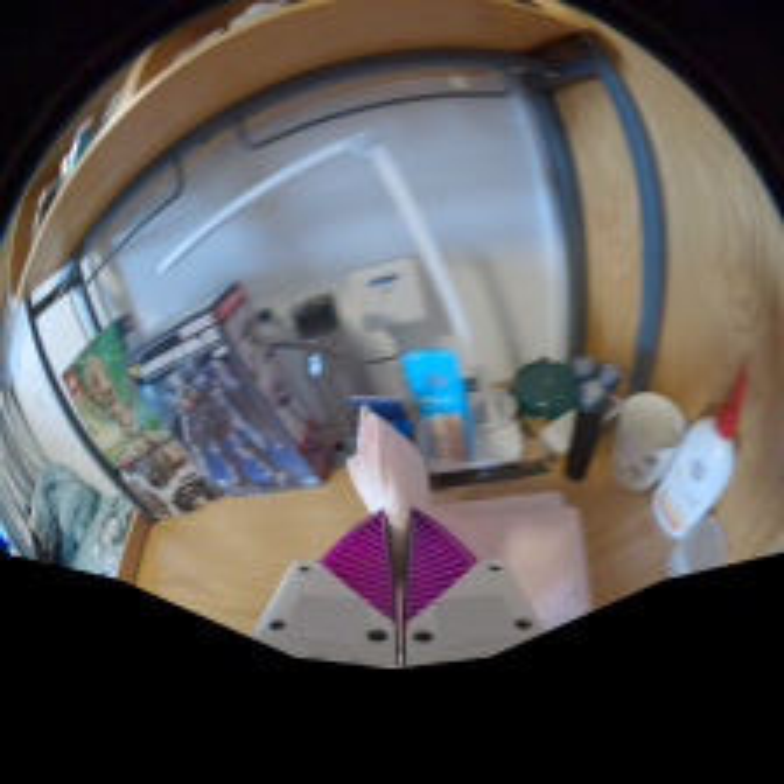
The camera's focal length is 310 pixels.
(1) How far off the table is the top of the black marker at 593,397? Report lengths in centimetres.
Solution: It reaches 15.1 centimetres.
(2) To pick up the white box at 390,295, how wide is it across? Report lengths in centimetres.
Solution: Just about 9.1 centimetres.
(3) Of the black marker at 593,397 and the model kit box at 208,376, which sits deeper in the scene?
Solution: The model kit box is more distant.
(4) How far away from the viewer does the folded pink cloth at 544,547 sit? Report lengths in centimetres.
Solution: I'd estimate 25.5 centimetres.
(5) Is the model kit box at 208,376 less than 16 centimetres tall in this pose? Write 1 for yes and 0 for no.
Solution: 0
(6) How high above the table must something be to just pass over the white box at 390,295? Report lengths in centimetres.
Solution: Its top is 24.3 centimetres up.
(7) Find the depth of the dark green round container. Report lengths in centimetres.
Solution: 42.9 centimetres or so.
